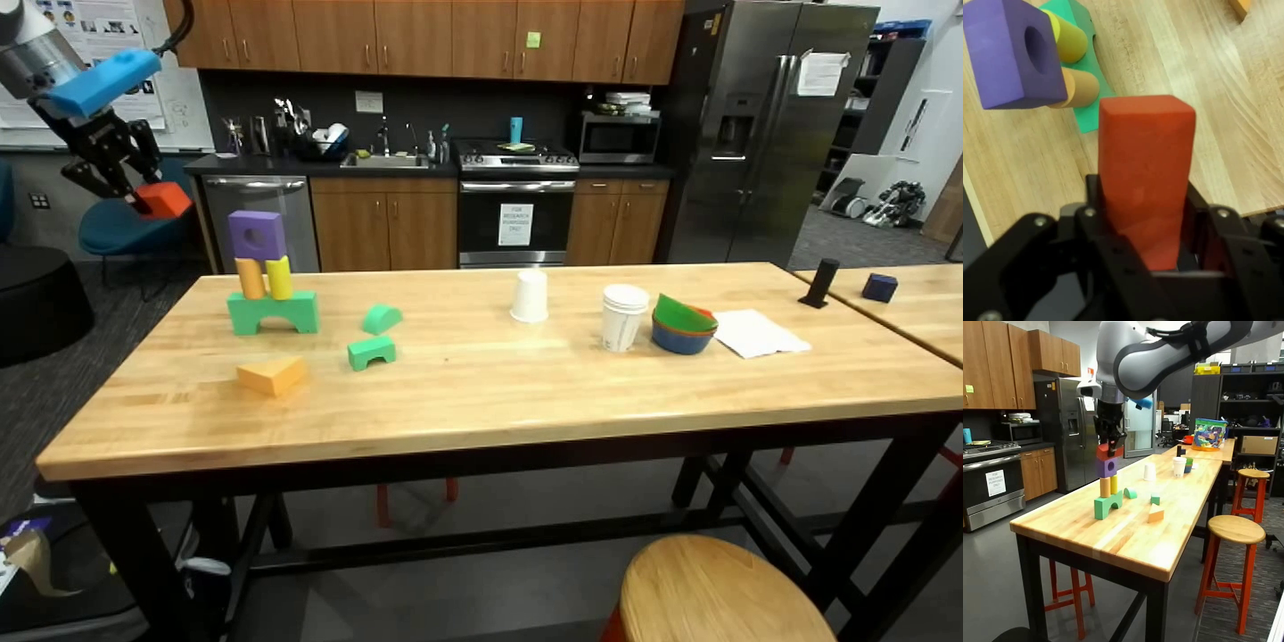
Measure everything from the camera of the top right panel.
- measured distance the purple block seen at <993, 53> to the green arch seen at <1091, 118>: 16cm
- the purple block seen at <993, 53> depth estimate: 21cm
- pixel <1180, 300> distance from viewpoint: 9cm
- nearer item, the green arch seen at <1091, 118> vs the red block seen at <1145, 170>: the red block
- depth excess of pixel <1086, 100> over pixel <1021, 91>: 12cm
